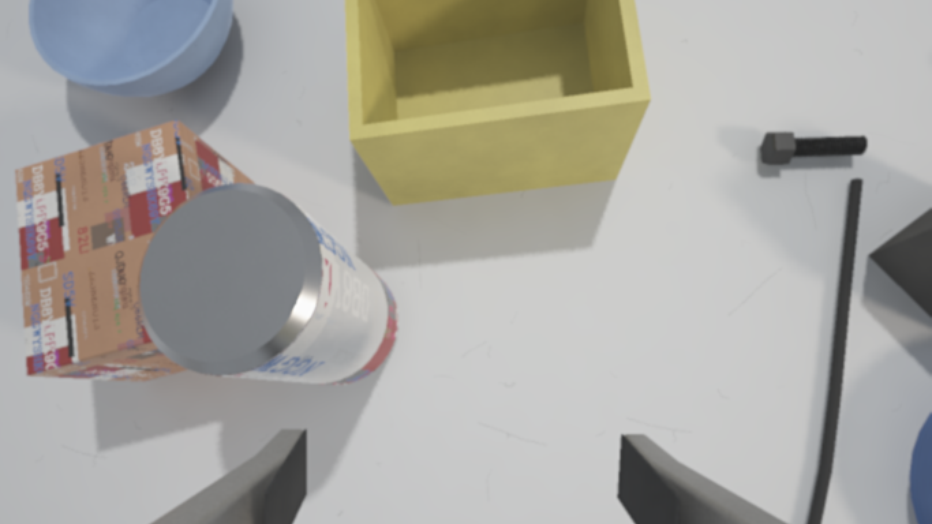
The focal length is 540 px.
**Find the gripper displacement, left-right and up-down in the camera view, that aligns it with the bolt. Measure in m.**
right 0.176 metres, up 0.108 metres

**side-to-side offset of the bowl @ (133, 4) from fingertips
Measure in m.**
left 0.203 metres

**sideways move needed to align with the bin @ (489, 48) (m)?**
right 0.023 metres

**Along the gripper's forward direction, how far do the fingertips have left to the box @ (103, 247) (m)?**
roughly 0.089 metres

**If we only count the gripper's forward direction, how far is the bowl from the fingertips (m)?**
roughly 0.219 metres

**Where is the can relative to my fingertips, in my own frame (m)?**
left 0.064 metres, up 0.048 metres, forward 0.021 metres

